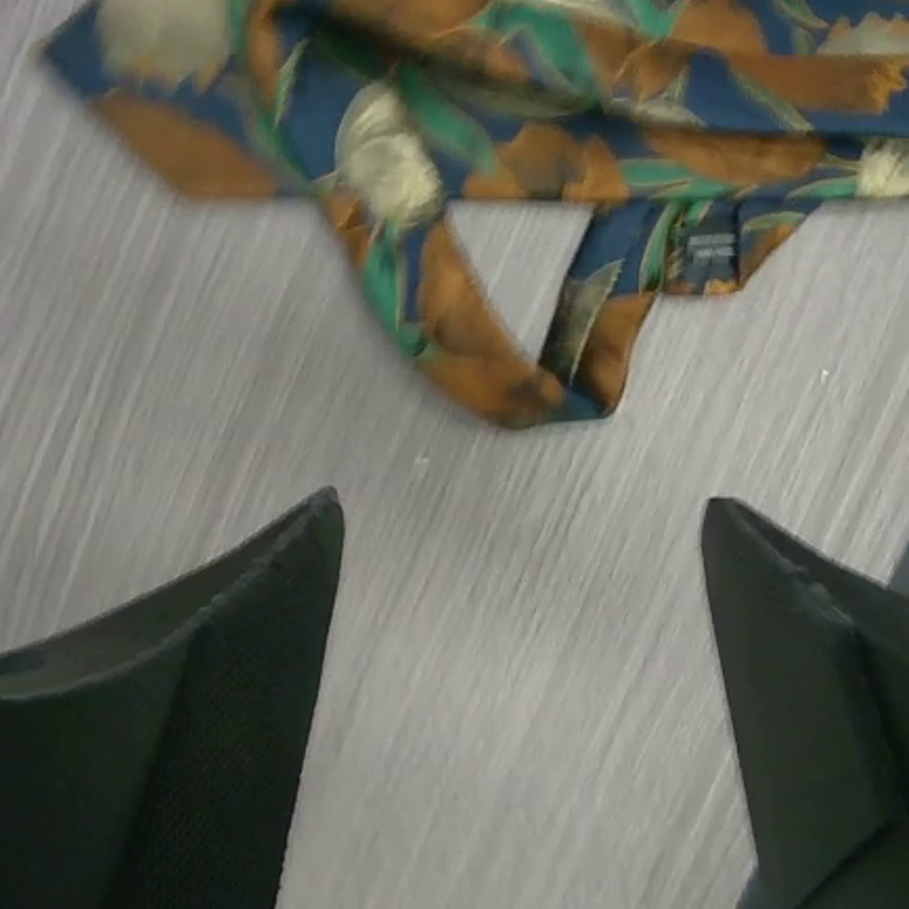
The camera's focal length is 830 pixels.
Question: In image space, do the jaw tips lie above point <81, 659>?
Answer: Yes.

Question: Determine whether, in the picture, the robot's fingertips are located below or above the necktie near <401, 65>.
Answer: The robot's fingertips appear below the necktie near <401, 65> in the picture.

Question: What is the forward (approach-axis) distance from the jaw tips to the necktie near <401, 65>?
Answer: Around 0.160 m forward.

